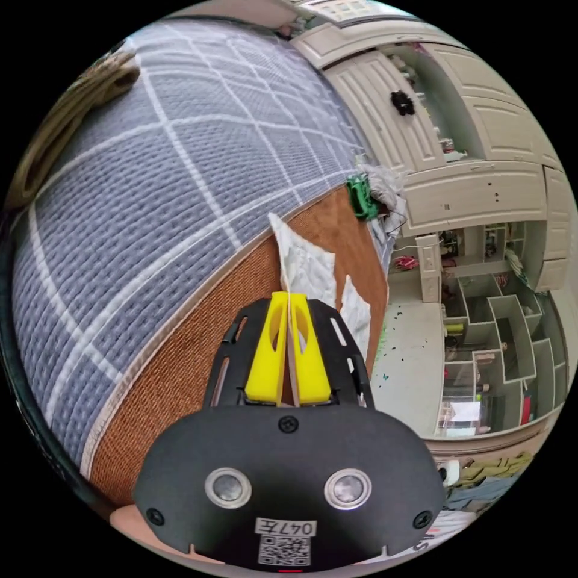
Input: depth of the spot at pixel (x=404, y=386)
Reply in plain English.
Output: Estimated at 136.0 centimeters.
Input: What's the z-distance of the spot at pixel (x=183, y=164) from the camera? Reply in plain English.
Output: Around 16.8 centimeters.
Input: Depth estimate for the spot at pixel (x=377, y=311), please. Reply in plain English.
Output: Maybe 80.1 centimeters.
Input: How far is the spot at pixel (x=247, y=255) from me, looking through this camera? Reply in plain English.
Output: Around 25.0 centimeters.
Input: Is it more than 7.3 centimeters from the camera to the spot at pixel (x=162, y=306)?
Output: yes
Input: Compute the depth of the spot at pixel (x=195, y=166) in camera coordinates. Reply in plain English.
Output: It's 18.2 centimeters away.
Input: Estimate the camera's range to the spot at pixel (x=171, y=363). Reply in plain English.
Output: The depth is 15.6 centimeters.
